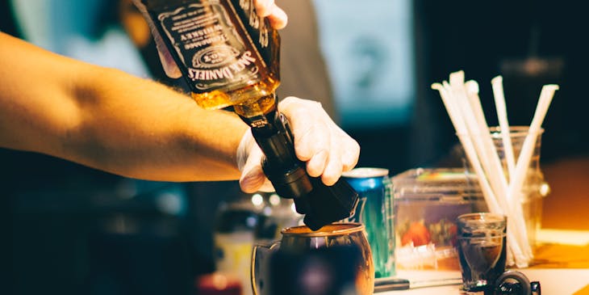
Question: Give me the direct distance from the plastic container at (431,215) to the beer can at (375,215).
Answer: 0.08 m.

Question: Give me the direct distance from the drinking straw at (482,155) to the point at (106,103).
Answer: 0.42 m.

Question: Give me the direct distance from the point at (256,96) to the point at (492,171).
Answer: 0.42 m.

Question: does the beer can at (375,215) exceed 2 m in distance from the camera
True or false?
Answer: False.

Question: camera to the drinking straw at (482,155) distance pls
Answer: 1.23 m.

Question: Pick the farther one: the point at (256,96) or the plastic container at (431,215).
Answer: The plastic container at (431,215).

